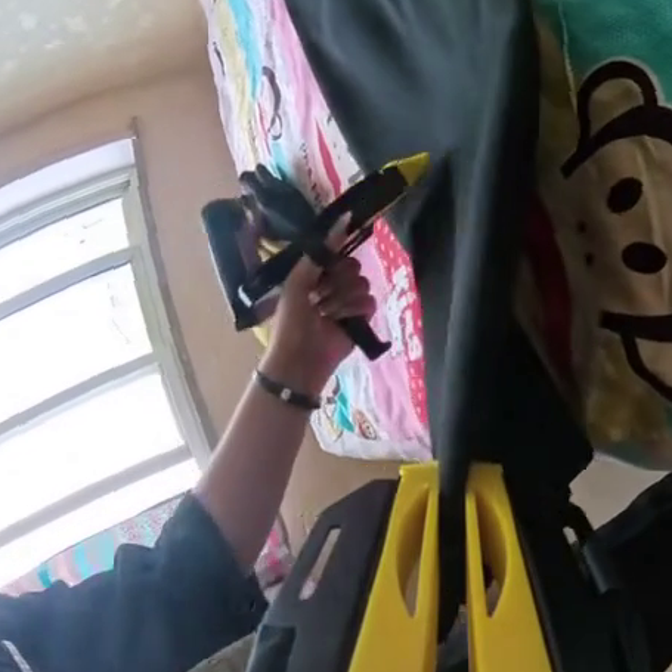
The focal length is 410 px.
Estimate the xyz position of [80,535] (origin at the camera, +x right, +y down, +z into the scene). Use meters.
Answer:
(-1.159, 0.730, 1.508)

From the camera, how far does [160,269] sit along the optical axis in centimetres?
159.9

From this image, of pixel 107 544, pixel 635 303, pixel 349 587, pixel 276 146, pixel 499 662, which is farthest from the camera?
pixel 107 544

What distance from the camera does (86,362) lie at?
5.618 ft

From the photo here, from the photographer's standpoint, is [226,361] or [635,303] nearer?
[635,303]

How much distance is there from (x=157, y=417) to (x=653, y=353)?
1847mm

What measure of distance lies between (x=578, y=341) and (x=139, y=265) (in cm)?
189.2

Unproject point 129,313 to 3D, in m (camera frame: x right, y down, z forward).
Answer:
(-0.907, -0.147, 1.787)

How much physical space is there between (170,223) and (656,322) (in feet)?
5.746

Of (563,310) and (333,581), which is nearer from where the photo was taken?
(333,581)

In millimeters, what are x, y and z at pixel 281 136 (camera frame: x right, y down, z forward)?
(-111, -366, 750)

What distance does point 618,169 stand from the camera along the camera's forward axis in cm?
18.7

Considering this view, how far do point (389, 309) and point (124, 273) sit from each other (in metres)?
1.668

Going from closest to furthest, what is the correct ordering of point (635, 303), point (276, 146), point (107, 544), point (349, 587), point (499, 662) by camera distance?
point (499, 662) < point (349, 587) < point (635, 303) < point (276, 146) < point (107, 544)

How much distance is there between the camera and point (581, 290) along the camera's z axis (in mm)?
225

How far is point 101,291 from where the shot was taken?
178.8cm

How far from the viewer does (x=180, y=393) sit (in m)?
1.653

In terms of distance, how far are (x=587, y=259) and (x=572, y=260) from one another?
1.1 centimetres

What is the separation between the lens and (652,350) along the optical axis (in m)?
0.179

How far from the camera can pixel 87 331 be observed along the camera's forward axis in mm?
1743

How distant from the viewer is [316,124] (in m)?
0.580

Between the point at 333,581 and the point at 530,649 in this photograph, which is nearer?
the point at 530,649

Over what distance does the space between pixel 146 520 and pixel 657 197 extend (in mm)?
1627
